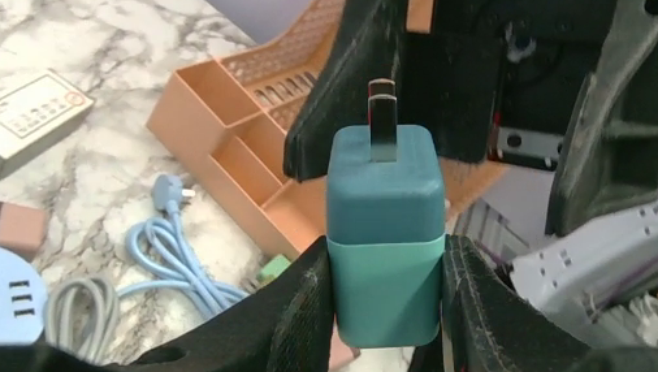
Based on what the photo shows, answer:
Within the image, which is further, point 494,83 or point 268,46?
point 268,46

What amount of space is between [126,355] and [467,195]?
0.486m

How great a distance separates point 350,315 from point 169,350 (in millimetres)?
58

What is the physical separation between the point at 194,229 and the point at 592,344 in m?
0.658

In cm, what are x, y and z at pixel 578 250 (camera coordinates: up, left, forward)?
(-6.7, -25.6, 54.8)

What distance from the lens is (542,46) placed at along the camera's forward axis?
0.665 ft

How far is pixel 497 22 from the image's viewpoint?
0.699 feet

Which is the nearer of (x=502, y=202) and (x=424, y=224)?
(x=424, y=224)

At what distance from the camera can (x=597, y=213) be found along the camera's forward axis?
14.9cm

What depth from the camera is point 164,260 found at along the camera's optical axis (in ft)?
1.874

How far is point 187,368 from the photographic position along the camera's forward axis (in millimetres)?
68

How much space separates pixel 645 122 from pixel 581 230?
1.361 ft

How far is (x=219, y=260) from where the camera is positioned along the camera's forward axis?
2.004 feet

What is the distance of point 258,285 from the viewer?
0.585 m

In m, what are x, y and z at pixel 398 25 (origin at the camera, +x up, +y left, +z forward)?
(0.059, -0.026, 0.205)

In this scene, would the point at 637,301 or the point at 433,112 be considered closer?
the point at 433,112

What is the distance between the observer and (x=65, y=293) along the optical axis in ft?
1.560

